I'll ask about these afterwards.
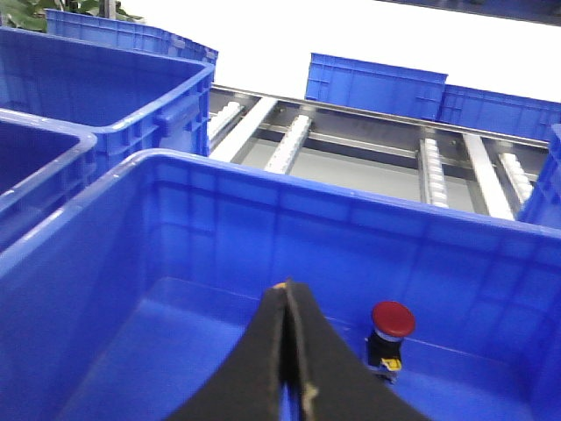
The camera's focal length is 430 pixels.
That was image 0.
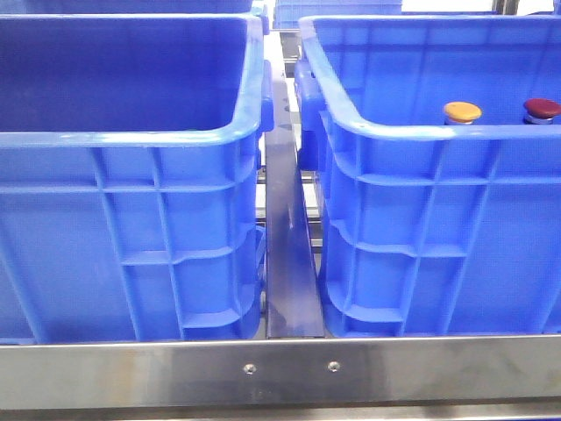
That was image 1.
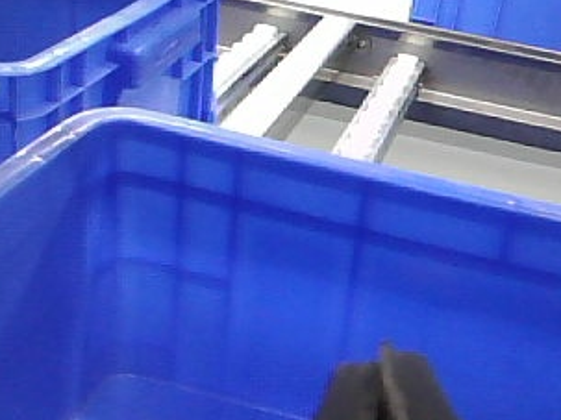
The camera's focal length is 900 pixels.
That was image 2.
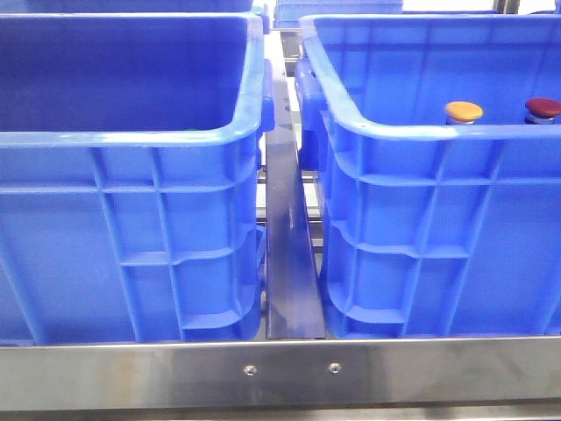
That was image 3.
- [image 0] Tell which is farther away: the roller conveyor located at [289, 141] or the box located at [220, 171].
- the roller conveyor
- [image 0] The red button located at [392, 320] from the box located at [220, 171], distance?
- 20.3 cm
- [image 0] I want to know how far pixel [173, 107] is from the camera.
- 55.4 cm
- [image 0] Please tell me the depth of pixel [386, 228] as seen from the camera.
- 38.7 cm
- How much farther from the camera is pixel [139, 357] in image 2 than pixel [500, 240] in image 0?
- 13.8 cm
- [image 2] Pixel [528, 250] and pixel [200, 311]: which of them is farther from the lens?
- pixel [200, 311]
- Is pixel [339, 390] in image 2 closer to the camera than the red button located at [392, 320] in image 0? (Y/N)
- Y
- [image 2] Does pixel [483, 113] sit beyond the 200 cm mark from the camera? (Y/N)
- N
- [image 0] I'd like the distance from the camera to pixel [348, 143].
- 96.9 cm
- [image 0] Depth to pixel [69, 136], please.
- 42.0 cm
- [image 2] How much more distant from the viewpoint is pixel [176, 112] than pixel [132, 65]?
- 12.5 cm
